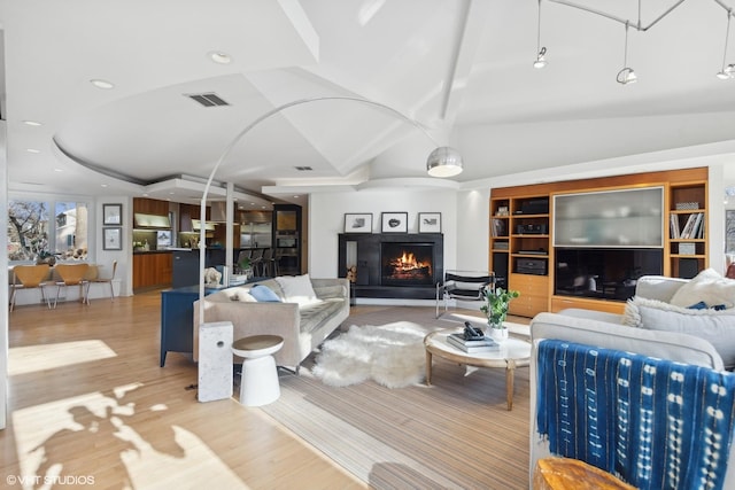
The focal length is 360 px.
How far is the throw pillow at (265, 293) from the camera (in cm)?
372.1
